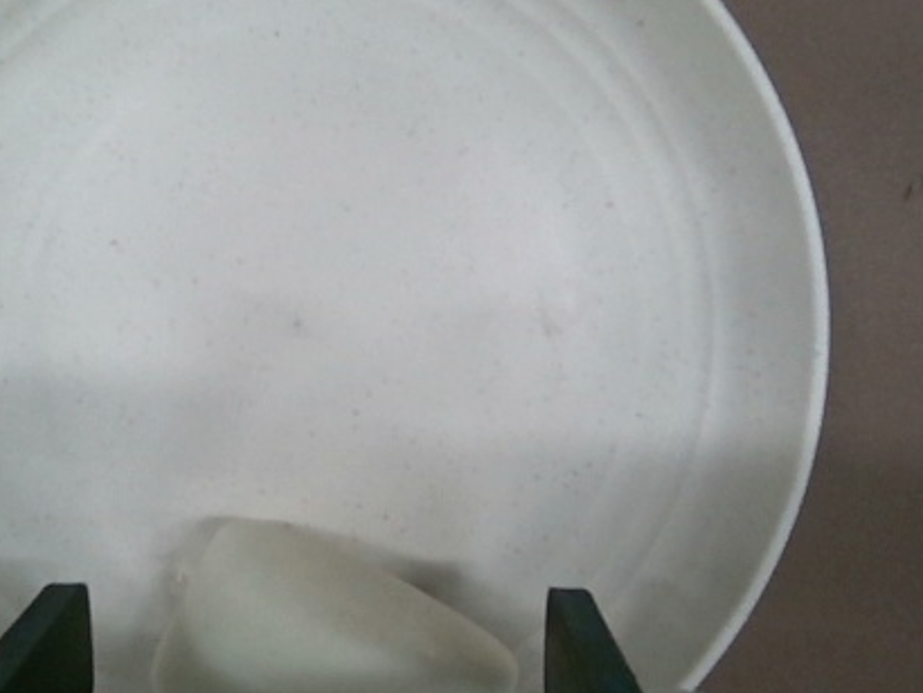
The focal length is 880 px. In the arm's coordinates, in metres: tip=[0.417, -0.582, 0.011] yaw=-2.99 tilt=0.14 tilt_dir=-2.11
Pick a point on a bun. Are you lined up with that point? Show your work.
Bun: at (334, 676)
Spot straight below the gripper: (316, 647)
Gap right in the image ≈ 0.002 m
Gap up in the image ≈ 0.003 m
Image right, in the arm's axes = (cos(yaw), sin(yaw)) = (cos(-2.99), sin(-2.99)) = (-0.989, -0.151)
Image up, in the arm's axes = (-sin(yaw), cos(yaw)) = (0.151, -0.989)
Move = gap right * image right + gap up * image up = 0.002 * (-0.989, -0.151) + 0.003 * (0.151, -0.989) = (-0.002, -0.003) m
Goal = tip + move = (0.417, -0.582) + (-0.002, -0.003) = (0.415, -0.585) m
Distance to move = sqrt((-0.002)^2 + (-0.003)^2) = 0.004 m
Lined up (within 0.02 m)? 0.004 < 0.02, so yes
